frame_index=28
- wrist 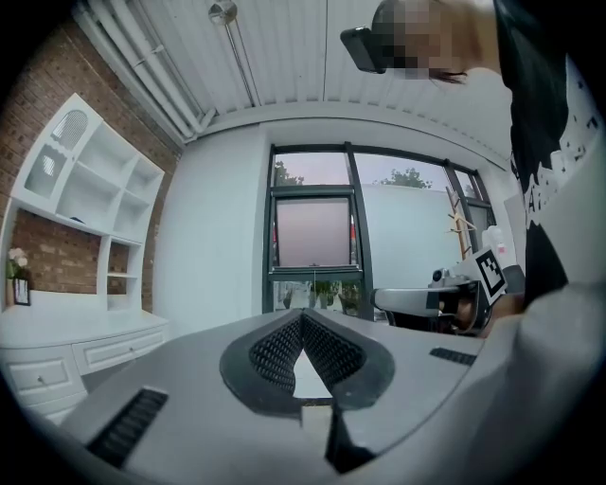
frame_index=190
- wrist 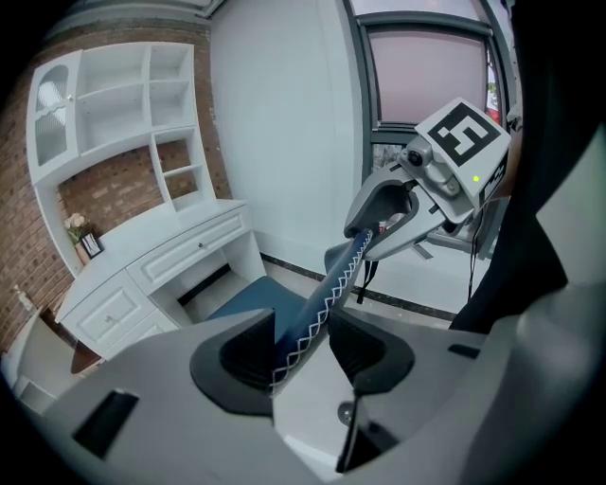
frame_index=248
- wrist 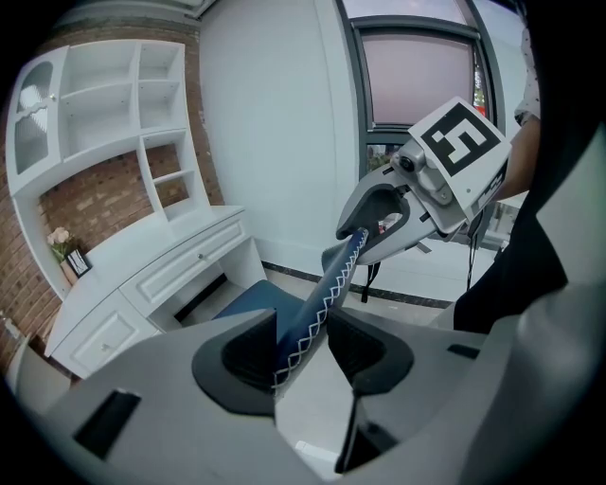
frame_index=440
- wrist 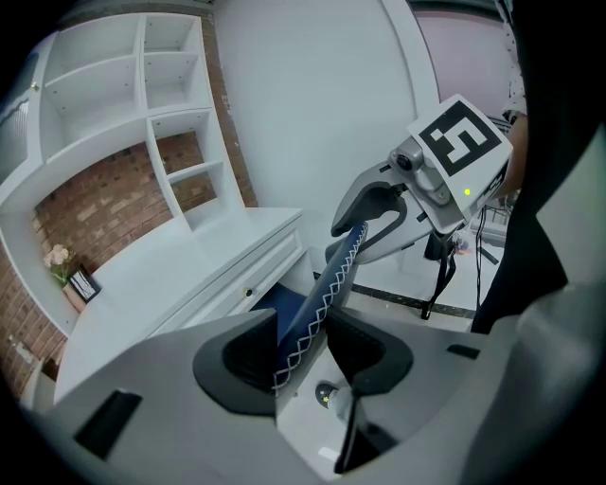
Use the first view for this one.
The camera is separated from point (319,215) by 4.7 feet.
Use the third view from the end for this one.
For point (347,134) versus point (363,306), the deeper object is point (363,306).
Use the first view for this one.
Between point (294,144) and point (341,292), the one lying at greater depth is point (294,144).
